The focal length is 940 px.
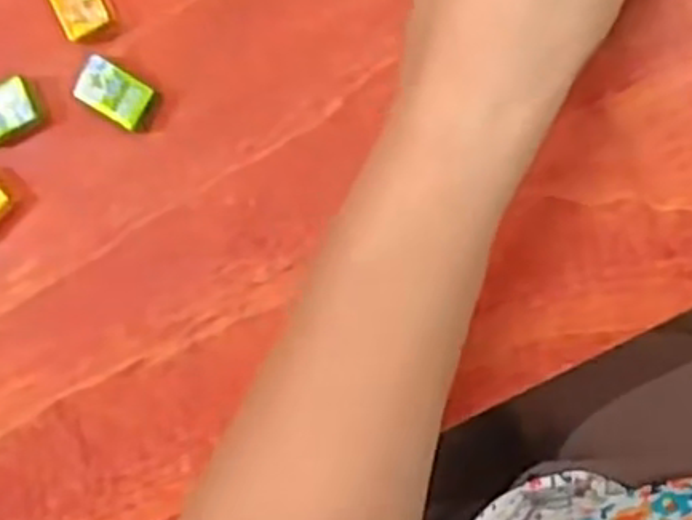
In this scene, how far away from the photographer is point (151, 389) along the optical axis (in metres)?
0.35

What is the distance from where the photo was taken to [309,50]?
32.9 cm

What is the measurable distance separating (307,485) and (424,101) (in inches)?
3.98

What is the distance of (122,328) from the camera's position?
355 mm

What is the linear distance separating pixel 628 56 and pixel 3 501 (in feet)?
0.91

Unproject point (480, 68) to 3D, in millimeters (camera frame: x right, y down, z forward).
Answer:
(33, -46, 221)

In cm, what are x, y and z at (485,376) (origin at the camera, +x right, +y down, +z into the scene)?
(4.8, 3.9, 31.3)

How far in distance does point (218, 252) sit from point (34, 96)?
82mm

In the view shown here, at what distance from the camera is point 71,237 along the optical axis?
355mm

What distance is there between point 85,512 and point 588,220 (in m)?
0.21

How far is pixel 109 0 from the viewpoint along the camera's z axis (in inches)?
13.53

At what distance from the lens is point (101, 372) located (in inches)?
14.06

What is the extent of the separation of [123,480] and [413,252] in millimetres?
177

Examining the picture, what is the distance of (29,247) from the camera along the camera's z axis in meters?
0.36

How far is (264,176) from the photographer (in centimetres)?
33.4

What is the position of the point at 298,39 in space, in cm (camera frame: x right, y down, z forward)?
(-1.4, -7.6, 33.0)

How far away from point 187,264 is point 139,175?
0.04 metres

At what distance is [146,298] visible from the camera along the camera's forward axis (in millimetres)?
352
